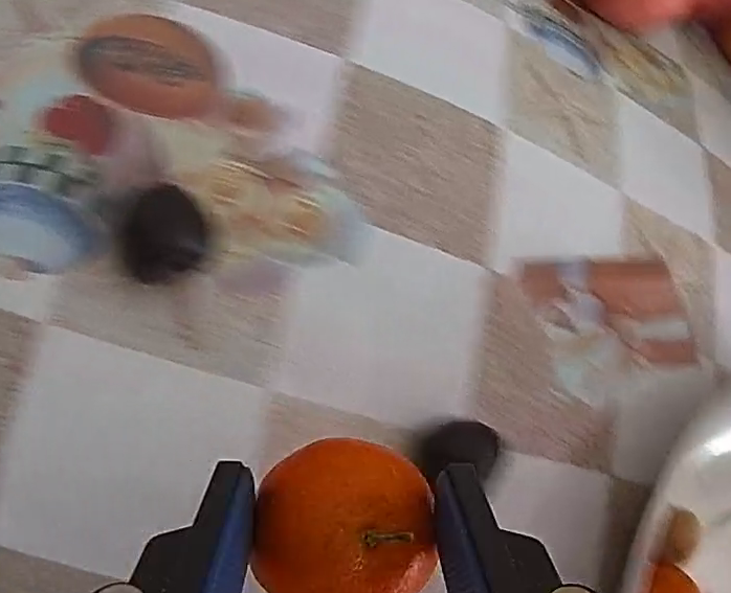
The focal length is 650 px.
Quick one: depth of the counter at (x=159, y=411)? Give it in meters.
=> 0.165 metres
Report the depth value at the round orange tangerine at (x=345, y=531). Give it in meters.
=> 0.105 metres
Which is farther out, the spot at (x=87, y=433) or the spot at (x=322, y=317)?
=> the spot at (x=322, y=317)
